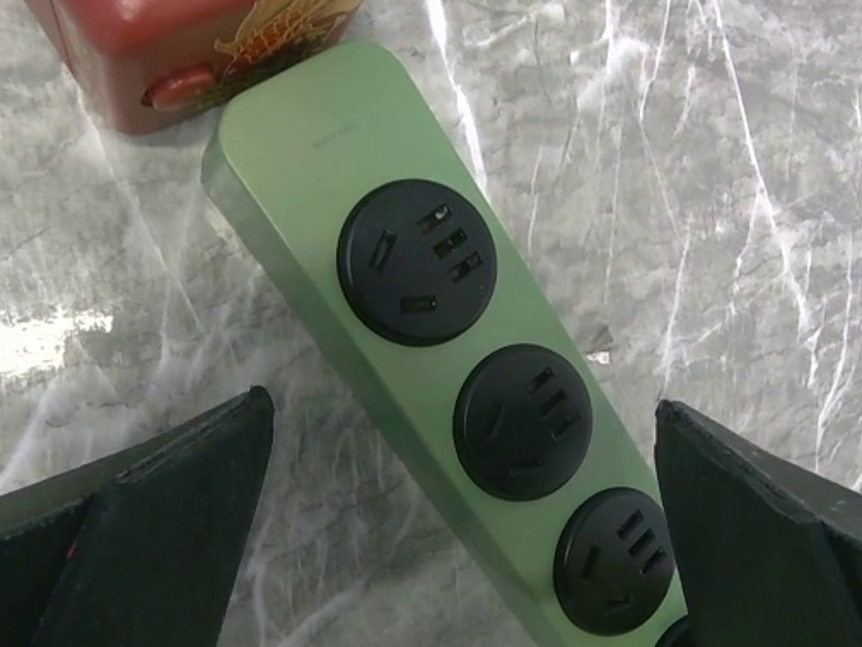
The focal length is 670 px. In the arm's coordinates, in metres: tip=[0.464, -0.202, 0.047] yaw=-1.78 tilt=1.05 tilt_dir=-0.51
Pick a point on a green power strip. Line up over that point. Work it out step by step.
Green power strip: at (331, 169)
Where the gripper would land: (461, 411)
Error right in the picture ≈ -0.031 m
Error up in the picture ≈ 0.051 m
Picture right, in the arm's axes = (cos(yaw), sin(yaw)) = (cos(-1.78), sin(-1.78)) = (-0.208, -0.978)
Picture up, in the arm's axes = (-sin(yaw), cos(yaw)) = (0.978, -0.208)
Move = error right · picture right + error up · picture up = -0.031 · (-0.208, -0.978) + 0.051 · (0.978, -0.208) = (0.056, 0.020) m
Goal = tip + move = (0.464, -0.202) + (0.056, 0.020) = (0.520, -0.182) m
Length of the move = √(0.056² + 0.020²) = 0.059 m
Lined up before moving (within 0.02 m)? 0.059 ≥ 0.02, so no
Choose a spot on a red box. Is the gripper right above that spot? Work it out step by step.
Red box: at (169, 12)
Where the gripper would land: (461, 411)
Error right in the picture ≈ -0.063 m
Error up in the picture ≈ 0.062 m
Picture right, in the arm's axes = (cos(yaw), sin(yaw)) = (cos(-1.78), sin(-1.78)) = (-0.208, -0.978)
Picture up, in the arm's axes = (-sin(yaw), cos(yaw)) = (0.978, -0.208)
Move = error right · picture right + error up · picture up = -0.063 · (-0.208, -0.978) + 0.062 · (0.978, -0.208) = (0.074, 0.049) m
Goal = tip + move = (0.464, -0.202) + (0.074, 0.049) = (0.538, -0.153) m
Length of the move = √(0.074² + 0.049²) = 0.089 m
Lined up (within 0.02 m)? 0.089 ≥ 0.02, so no
